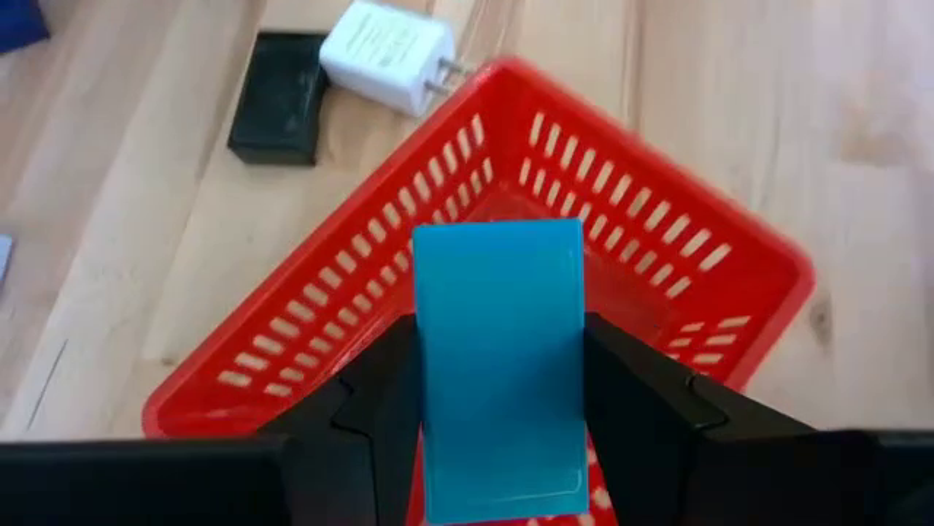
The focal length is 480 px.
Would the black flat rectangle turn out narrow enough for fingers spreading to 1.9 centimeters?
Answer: No
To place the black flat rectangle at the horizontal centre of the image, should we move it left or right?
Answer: Right
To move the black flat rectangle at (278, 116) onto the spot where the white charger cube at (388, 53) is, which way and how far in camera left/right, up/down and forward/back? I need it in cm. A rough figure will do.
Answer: 5 centimeters right, then 3 centimeters up, then 0 centimeters back
